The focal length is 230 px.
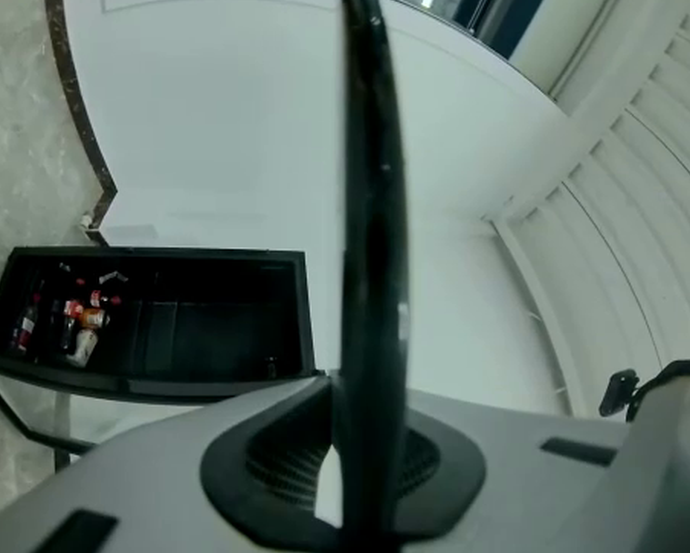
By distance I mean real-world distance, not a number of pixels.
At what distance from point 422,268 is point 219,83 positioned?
4.491 feet

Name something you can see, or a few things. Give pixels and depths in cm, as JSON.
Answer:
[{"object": "fridge", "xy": [154, 316], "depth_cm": 69.8}]

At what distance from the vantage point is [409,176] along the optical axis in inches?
48.59

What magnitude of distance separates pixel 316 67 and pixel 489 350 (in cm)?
165.6

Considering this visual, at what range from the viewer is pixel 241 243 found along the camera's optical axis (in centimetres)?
104.7

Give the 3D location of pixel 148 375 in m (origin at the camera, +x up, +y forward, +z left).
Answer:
(-0.348, 0.616, 0.675)

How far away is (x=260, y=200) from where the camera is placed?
3.784 feet

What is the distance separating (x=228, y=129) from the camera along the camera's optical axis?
812 millimetres

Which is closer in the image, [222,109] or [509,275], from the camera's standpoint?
[222,109]

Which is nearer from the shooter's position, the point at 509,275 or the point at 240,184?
the point at 240,184

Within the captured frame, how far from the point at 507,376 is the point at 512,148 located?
4.541 ft

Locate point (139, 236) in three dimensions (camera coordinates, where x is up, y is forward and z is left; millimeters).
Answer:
(195, 895, 1012)

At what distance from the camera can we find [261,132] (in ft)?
2.835

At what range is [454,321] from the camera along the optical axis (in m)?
1.257

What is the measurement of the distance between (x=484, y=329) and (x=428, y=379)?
545 mm

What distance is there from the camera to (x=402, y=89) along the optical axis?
0.805 m

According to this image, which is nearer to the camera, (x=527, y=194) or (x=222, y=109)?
(x=222, y=109)

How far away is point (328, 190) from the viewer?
1.209 meters
